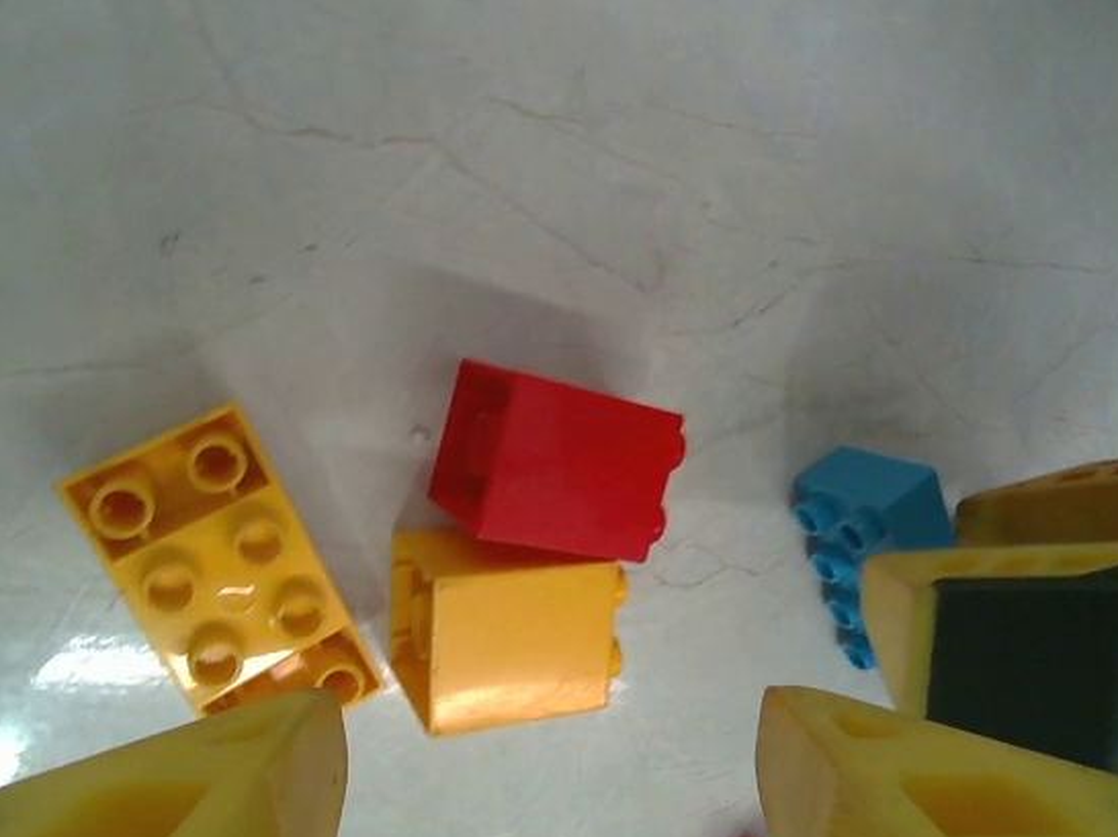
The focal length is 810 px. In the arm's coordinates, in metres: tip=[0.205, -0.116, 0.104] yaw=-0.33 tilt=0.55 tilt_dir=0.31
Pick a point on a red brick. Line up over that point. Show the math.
Red brick: at (555, 459)
Spot straight below the gripper: (363, 544)
Error right in the image ≈ 0.029 m
Error up in the image ≈ 0.021 m
Image right, in the arm's axes = (cos(yaw), sin(yaw)) = (cos(-0.33), sin(-0.33)) = (0.946, -0.324)
Image up, in the arm's axes = (-sin(yaw), cos(yaw)) = (0.324, 0.946)
Move = error right × image right + error up × image up = 0.029 × (0.946, -0.324) + 0.021 × (0.324, 0.946) = (0.034, 0.010) m
Target = tip + move = (0.205, -0.116) + (0.034, 0.010) = (0.239, -0.106) m
Length of the move = √(0.034² + 0.010²) = 0.035 m
Lined up before the move (within 0.02 m)? 0.035 ≥ 0.02, so no
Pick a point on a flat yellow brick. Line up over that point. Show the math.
Flat yellow brick: at (213, 557)
Spot straight below the gripper: (363, 544)
Error right in the image ≈ -0.032 m
Error up in the image ≈ 0.007 m
Image right, in the arm's axes = (cos(yaw), sin(yaw)) = (cos(-0.33), sin(-0.33)) = (0.946, -0.324)
Image up, in the arm's axes = (-sin(yaw), cos(yaw)) = (0.324, 0.946)
Move = error right × image right + error up × image up = -0.032 × (0.946, -0.324) + 0.007 × (0.324, 0.946) = (-0.028, 0.017) m
Target = tip + move = (0.205, -0.116) + (-0.028, 0.017) = (0.177, -0.099) m
Length of the move = √((-0.028)² + 0.017²) = 0.033 m
Lined up before the move (within 0.02 m)? 0.033 ≥ 0.02, so no
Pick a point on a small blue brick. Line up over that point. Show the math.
Small blue brick: at (867, 526)
Spot straight below the gripper: (363, 544)
Error right in the image ≈ 0.115 m
Error up in the image ≈ -0.004 m
Image right, in the arm's axes = (cos(yaw), sin(yaw)) = (cos(-0.33), sin(-0.33)) = (0.946, -0.324)
Image up, in the arm's axes = (-sin(yaw), cos(yaw)) = (0.324, 0.946)
Move = error right × image right + error up × image up = 0.115 × (0.946, -0.324) + (-0.004) × (0.324, 0.946) = (0.107, -0.041) m
Target = tip + move = (0.205, -0.116) + (0.107, -0.041) = (0.312, -0.157) m
Length of the move = √(0.107² + (-0.041)²) = 0.115 m
Lined up before the move (within 0.02 m)? 0.115 ≥ 0.02, so no
